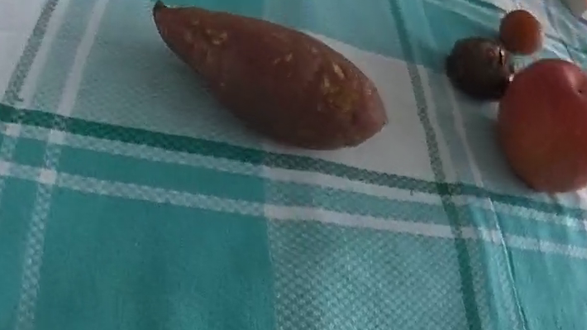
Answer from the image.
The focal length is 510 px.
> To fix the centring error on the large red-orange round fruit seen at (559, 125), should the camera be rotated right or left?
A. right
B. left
A. right
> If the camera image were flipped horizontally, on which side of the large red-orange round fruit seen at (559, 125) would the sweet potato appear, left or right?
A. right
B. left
A. right
